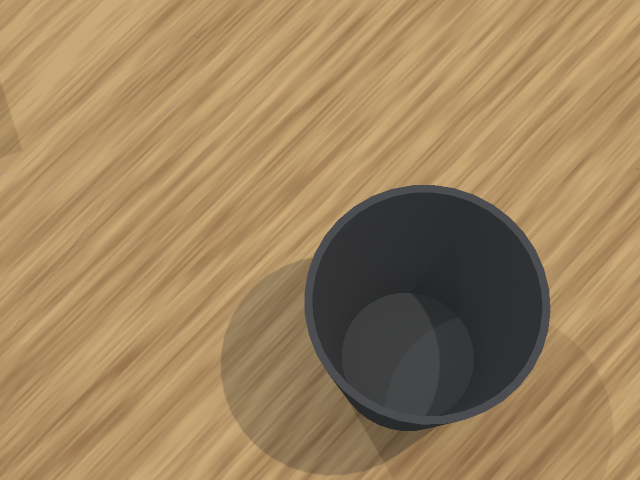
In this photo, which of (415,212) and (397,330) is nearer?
(415,212)

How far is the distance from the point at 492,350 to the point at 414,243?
56 mm

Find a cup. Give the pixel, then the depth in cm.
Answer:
(426,306), 64.3 cm

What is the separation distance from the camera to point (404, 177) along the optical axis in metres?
0.663

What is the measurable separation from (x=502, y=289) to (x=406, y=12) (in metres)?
0.166

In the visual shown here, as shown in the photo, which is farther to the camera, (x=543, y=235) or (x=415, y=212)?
(x=543, y=235)

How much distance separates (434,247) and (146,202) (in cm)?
14.1

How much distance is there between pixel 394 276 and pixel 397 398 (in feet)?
0.174

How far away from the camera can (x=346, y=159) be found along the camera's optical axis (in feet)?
2.183

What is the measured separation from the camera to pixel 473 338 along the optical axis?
25.00 inches

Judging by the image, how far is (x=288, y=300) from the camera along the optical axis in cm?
64.7

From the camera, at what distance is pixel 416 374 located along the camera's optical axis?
0.634 metres

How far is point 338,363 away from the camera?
61.4 centimetres

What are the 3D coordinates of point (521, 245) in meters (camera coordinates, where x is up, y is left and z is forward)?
(-0.002, -0.075, 0.547)

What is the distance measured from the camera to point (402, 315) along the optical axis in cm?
64.1

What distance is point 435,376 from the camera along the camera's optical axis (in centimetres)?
63.4

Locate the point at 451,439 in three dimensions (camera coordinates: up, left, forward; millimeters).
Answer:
(-86, -57, 631)

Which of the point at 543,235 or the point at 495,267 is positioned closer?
the point at 495,267
